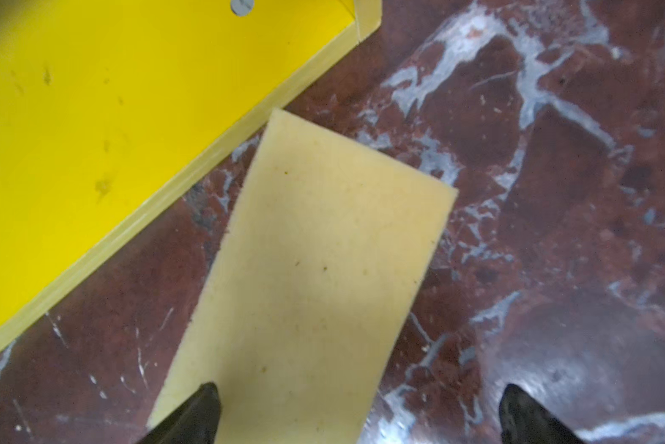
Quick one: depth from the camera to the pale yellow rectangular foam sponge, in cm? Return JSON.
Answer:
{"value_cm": 9.7}
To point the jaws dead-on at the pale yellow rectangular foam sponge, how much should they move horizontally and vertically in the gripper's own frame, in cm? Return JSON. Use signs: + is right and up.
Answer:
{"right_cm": -0.5, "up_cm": 4.6}
